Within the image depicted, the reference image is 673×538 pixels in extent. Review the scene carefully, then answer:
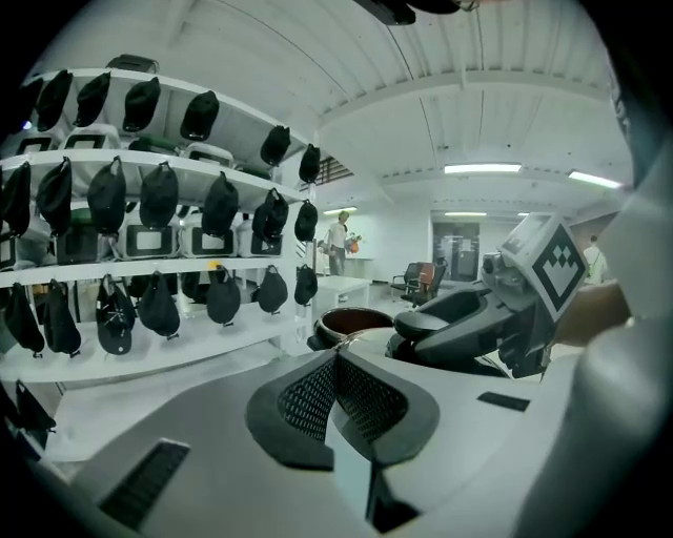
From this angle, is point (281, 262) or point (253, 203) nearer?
point (281, 262)

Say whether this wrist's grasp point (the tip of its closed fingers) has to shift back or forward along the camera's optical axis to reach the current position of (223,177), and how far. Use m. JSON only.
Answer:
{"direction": "forward", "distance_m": 0.433}

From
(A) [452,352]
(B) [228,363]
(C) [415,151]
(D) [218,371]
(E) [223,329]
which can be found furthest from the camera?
(C) [415,151]

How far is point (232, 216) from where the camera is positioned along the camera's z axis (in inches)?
23.34

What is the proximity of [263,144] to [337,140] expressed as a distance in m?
1.90

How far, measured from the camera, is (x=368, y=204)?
4.38 m

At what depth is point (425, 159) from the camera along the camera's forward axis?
2304 mm

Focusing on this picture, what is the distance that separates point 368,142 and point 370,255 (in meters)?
2.85

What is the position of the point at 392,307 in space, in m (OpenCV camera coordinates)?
(1.236, 0.754, 3.238)

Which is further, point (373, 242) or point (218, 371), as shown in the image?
point (373, 242)

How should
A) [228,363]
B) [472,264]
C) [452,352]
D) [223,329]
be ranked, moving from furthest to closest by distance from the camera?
[472,264]
[228,363]
[223,329]
[452,352]

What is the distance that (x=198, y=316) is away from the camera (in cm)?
83.8

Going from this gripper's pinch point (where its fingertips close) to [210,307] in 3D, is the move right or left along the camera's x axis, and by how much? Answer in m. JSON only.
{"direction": "left", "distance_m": 0.522}

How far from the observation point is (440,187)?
3202mm

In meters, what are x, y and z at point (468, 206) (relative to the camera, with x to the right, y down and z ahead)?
(3.817, -1.882, 3.564)

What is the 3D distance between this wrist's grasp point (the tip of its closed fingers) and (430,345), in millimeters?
78

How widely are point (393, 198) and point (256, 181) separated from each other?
416.7cm

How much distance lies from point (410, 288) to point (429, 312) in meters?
3.26

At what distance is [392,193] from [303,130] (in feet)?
10.15

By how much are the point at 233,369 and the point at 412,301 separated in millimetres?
2554

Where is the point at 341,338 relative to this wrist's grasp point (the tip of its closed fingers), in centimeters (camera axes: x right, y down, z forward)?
(0.7, 9.9, 23.5)

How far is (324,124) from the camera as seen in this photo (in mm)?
1547

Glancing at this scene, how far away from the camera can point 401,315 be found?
17.7 centimetres

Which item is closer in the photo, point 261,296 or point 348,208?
point 261,296

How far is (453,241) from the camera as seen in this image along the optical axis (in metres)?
4.13

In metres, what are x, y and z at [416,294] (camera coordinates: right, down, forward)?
(1.363, 0.376, 2.455)

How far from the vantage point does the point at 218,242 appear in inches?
29.33
